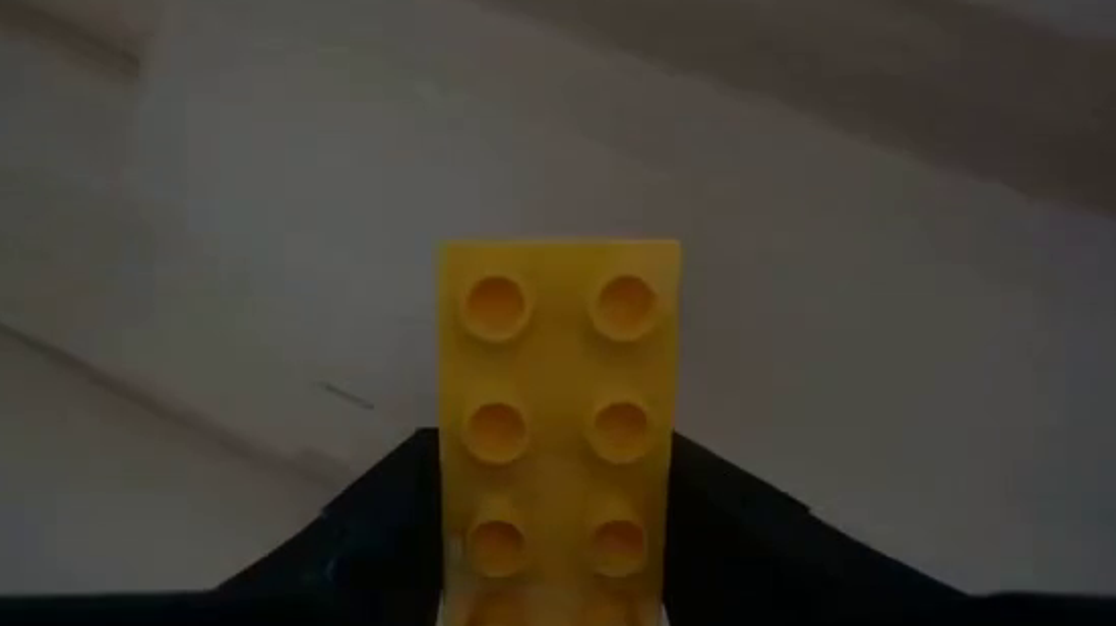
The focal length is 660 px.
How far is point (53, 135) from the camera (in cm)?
16.0
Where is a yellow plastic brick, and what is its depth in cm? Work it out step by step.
Location: (558, 320)
Endpoints: (442, 459), (667, 459)
Apparent size = 667 - 442 = 225 px
Actual size: about 3.0 cm
Distance = focal length * actual size / apparent size = 660 * 3.0 / 225 = 8.8 cm
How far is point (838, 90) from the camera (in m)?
0.124
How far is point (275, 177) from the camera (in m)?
0.149
